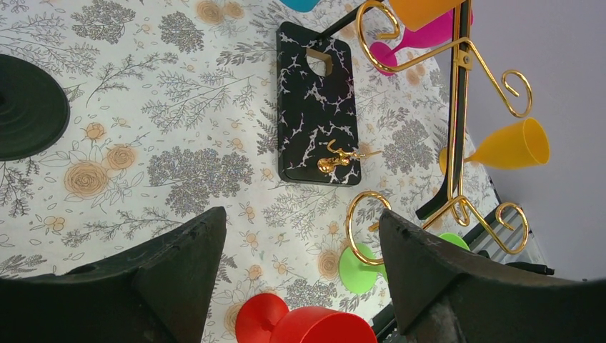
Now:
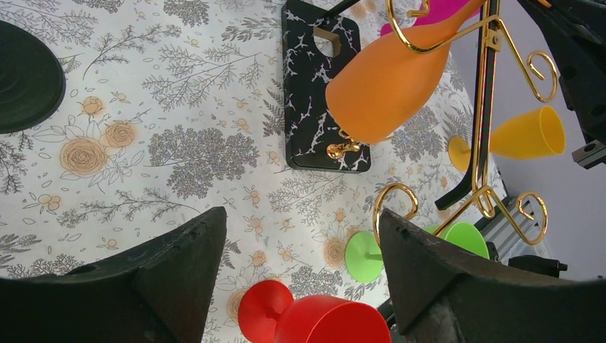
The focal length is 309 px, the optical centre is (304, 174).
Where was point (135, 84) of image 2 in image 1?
[135, 109]
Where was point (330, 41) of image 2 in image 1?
[322, 61]
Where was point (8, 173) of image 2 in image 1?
[16, 197]
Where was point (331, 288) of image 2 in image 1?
[326, 299]
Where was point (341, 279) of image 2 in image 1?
[335, 291]
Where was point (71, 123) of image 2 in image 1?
[74, 148]
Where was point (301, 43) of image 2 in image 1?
[295, 63]
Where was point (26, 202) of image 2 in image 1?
[32, 224]
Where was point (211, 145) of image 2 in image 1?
[207, 164]
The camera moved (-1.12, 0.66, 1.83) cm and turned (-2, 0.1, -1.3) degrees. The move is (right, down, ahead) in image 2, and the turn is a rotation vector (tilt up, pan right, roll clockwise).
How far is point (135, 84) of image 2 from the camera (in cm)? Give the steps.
In image 1: (135, 109)
Lens distortion: small
Without the rotation = (135, 109) rotated by (2, -0.1, 1.3) degrees = (135, 94)
Shift in y = 94 − 84 = 10 px
Pixels from centre = 94 − 174 = -80 px
Depth = (focal length × move down − pixels from centre × move ahead) ÷ shift = (309 × 0.66 − (-80) × 1.83) ÷ 10 = (203.94 − (-146.4)) ÷ 10 = 350.34 ÷ 10 = 35.0 cm
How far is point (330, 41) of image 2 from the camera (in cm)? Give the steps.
In image 1: (322, 61)
Lens distortion: small
Without the rotation = (322, 61) rotated by (2, -0.1, 1.3) degrees = (324, 49)
Shift in y = 49 − 41 = 8 px, too small to triangulate
Depth by eye ≈ 48.8 cm
